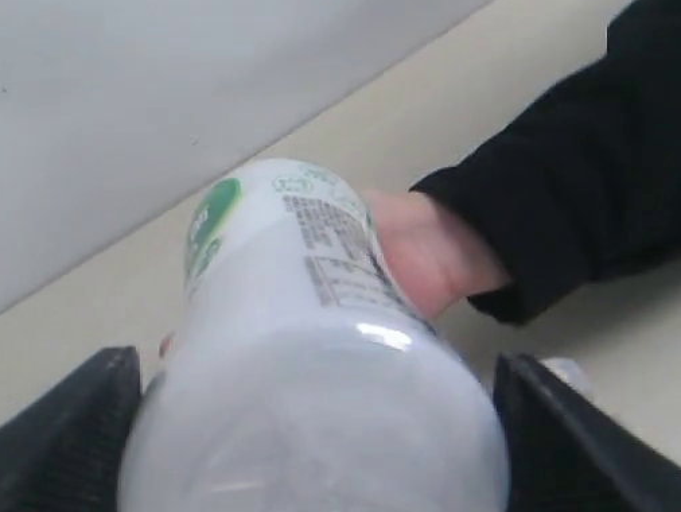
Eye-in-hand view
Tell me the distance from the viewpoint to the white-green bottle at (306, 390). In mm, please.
I'd estimate 90 mm.

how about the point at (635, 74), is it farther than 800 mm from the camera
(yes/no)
no

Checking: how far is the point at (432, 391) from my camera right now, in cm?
The camera is 9.3 cm from the point at (432, 391).

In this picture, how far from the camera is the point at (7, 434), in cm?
Approximately 8.5 cm.

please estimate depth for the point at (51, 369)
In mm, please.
That's 511 mm.

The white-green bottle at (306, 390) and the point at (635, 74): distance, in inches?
Best guess: 11.7 in.

